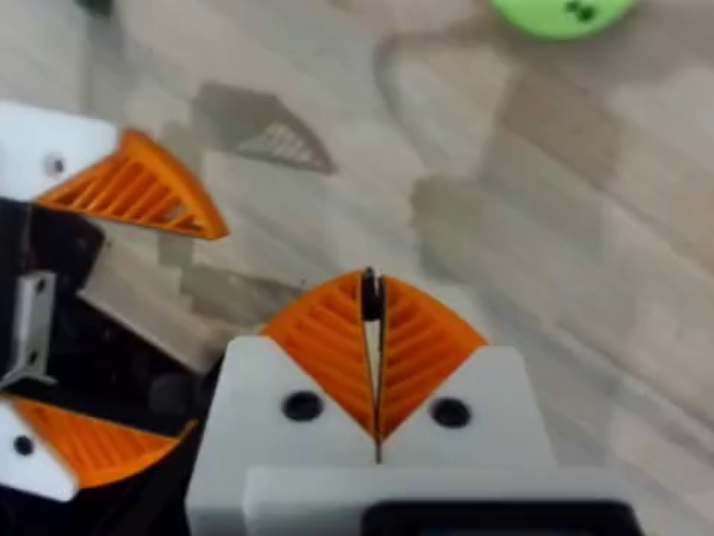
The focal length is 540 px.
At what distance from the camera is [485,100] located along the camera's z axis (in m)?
0.337

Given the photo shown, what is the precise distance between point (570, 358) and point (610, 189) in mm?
125

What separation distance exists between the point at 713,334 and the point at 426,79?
257 mm

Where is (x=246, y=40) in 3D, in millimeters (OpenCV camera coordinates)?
(-72, -149, 354)

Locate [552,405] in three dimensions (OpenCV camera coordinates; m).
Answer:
(0.148, 0.104, 0.409)

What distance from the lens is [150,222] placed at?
23.1 centimetres

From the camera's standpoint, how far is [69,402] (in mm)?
258

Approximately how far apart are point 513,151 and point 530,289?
3.86 inches

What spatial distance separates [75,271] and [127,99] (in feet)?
0.489

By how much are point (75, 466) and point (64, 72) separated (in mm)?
279

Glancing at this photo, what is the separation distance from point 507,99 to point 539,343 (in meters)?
0.174

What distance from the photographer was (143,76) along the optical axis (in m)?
0.377

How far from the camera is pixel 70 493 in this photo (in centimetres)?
25.0

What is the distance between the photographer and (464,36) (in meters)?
0.326

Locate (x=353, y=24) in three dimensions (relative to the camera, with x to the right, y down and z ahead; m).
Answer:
(-0.002, -0.152, 0.337)

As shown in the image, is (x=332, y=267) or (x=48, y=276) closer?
(x=48, y=276)

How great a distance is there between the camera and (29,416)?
25.1 centimetres

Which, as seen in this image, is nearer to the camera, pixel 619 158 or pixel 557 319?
pixel 619 158

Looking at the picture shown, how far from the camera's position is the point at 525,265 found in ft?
1.221

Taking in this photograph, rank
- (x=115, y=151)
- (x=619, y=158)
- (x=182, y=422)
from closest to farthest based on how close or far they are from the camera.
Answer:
(x=115, y=151), (x=182, y=422), (x=619, y=158)

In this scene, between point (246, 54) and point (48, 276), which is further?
point (246, 54)

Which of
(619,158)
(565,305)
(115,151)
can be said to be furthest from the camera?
(565,305)

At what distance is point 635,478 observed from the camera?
0.419 metres
